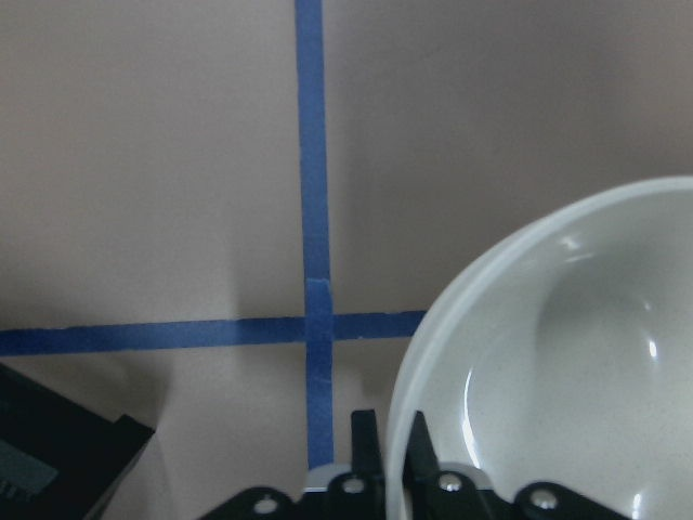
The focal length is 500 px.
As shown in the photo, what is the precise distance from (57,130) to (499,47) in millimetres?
167

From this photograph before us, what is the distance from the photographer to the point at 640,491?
7.00 inches

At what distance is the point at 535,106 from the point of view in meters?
0.193

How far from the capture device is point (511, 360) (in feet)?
0.622

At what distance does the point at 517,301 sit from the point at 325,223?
7.6 cm

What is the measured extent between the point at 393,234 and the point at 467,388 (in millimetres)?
65

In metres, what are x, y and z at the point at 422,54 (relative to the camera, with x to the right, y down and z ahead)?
(0.028, -0.078, 0.189)

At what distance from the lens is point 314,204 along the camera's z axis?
190 millimetres

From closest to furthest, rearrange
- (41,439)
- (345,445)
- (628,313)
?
(41,439)
(628,313)
(345,445)

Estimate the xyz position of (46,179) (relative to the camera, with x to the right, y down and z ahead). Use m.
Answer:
(-0.111, -0.030, 0.184)

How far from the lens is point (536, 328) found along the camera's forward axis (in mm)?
187

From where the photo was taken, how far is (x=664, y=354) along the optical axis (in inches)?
6.93

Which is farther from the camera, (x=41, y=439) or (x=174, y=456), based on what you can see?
(x=174, y=456)

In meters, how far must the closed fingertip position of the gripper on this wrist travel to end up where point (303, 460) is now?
0.052

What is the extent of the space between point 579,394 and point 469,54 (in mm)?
135

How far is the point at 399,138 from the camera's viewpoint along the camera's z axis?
0.190 metres

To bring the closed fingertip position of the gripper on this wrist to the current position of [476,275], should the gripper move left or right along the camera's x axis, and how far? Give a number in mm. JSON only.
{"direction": "right", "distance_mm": 31}

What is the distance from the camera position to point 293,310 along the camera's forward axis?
0.193 meters

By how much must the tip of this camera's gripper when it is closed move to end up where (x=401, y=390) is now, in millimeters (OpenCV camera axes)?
(4, -16, 3)

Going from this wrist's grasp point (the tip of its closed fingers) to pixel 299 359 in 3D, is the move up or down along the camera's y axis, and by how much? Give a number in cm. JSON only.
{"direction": "up", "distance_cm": 2.0}

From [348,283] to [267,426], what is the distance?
0.064 m

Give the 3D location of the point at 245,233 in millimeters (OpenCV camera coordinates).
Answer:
(-39, -11, 189)

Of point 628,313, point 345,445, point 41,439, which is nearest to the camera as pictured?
point 41,439

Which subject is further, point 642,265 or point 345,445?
point 345,445

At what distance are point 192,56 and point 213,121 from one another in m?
0.025

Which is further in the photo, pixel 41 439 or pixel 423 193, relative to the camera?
pixel 423 193

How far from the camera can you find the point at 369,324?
7.68 inches
